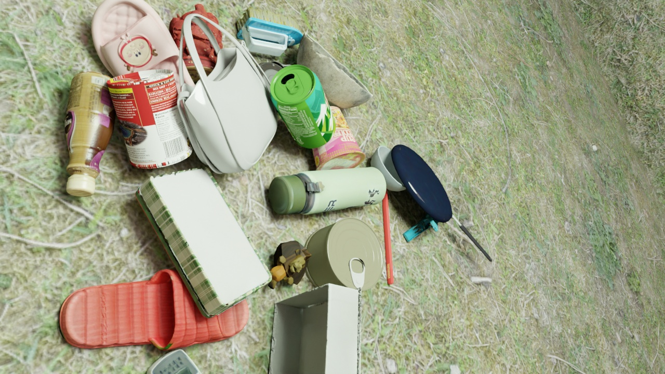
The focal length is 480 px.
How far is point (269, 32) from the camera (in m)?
0.881
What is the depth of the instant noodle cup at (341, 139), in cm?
90.2
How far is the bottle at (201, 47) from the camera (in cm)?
77.0
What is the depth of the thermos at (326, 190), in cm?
86.1
